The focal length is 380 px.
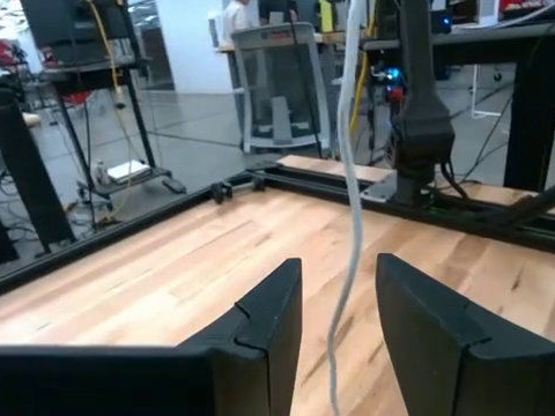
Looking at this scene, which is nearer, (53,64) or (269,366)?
(269,366)

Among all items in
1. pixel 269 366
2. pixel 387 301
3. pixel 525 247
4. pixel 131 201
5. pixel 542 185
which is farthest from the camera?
pixel 131 201

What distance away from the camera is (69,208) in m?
2.892

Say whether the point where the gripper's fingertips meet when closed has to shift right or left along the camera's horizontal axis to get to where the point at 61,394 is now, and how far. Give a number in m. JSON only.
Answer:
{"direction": "left", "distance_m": 0.037}

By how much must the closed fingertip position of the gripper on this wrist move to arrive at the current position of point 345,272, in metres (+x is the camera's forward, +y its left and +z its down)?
(0.368, -0.070, 0.062)

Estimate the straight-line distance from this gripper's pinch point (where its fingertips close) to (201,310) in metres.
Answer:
0.367

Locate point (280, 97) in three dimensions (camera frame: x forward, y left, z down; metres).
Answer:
(2.186, -0.020, -0.641)

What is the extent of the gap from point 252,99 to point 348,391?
215.2 centimetres

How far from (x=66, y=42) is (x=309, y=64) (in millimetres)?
1588

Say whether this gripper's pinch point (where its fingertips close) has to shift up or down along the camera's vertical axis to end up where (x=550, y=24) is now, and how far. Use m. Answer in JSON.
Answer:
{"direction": "up", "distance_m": 0.376}

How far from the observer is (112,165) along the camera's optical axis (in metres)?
3.270

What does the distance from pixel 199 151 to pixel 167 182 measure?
91.7 cm

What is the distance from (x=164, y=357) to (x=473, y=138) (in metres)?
3.641

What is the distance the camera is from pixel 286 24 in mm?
2063

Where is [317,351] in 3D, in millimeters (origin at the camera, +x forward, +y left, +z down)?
(361, -39, 140)

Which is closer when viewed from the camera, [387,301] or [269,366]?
[269,366]

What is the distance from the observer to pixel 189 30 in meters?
5.228

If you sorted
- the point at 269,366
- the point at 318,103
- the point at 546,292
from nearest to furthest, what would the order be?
the point at 269,366, the point at 546,292, the point at 318,103

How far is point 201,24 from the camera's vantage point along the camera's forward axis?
5.211 metres

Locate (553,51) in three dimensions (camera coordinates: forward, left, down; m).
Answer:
(0.707, -0.550, -0.313)

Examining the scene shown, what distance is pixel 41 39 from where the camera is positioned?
240.6 centimetres

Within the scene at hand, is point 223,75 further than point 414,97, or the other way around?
point 223,75

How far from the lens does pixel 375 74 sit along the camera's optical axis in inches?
39.64

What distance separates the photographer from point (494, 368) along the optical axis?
50mm

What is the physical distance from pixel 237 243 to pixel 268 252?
0.206 feet

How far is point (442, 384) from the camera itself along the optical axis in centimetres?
6.5

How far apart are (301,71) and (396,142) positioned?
5.538 feet
